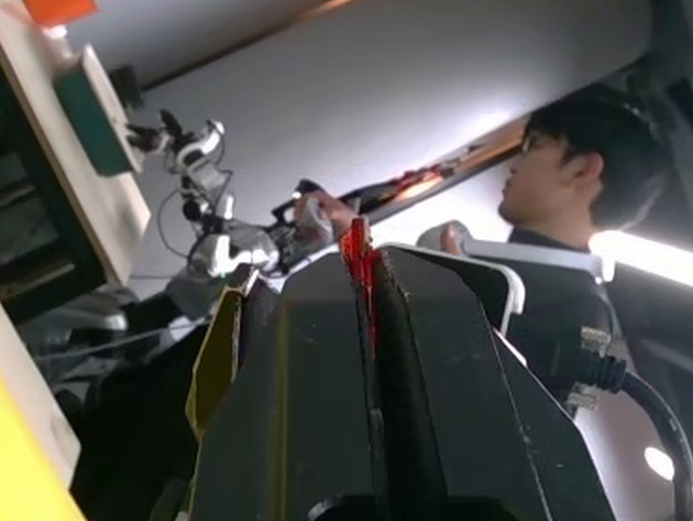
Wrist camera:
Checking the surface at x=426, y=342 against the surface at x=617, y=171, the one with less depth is the surface at x=426, y=342.
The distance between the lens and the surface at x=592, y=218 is 45.9 inches.
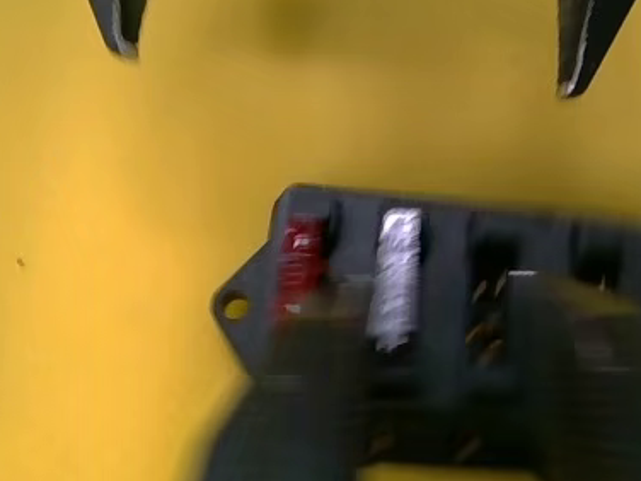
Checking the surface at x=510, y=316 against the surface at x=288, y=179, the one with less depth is the surface at x=510, y=316.
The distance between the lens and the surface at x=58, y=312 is 5.0 inches.
